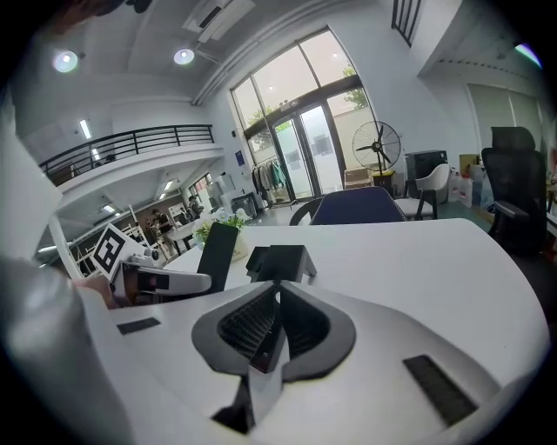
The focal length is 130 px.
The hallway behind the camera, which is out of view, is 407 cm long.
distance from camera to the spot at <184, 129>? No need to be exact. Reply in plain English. The camera is separated from the spot at <184, 129> by 3.3 m.
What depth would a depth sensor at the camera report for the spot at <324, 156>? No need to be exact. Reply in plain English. In this image, the depth of the spot at <324, 156> is roughly 3.0 m.
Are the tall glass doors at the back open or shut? They look shut.
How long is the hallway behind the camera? The hallway behind the camera is 407 cm long.
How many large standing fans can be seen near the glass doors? Just one.
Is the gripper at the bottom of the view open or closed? The gripper looks closed, with its dark jaws meeting in the middle.
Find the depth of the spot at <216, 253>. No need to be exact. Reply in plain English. Judging by eye, the spot at <216, 253> is 0.2 m from the camera.
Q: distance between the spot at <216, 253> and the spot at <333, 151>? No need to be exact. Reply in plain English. Straight-line distance, the spot at <216, 253> to the spot at <333, 151>: 3.4 m.
